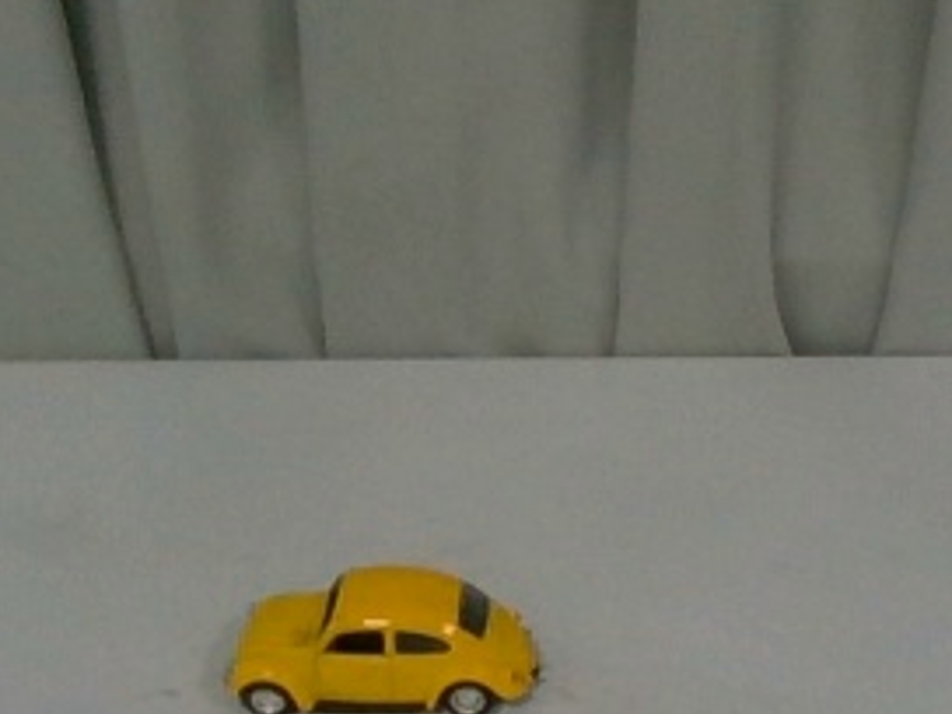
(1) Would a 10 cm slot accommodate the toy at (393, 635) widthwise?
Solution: Yes
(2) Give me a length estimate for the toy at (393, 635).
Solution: 9.8 cm
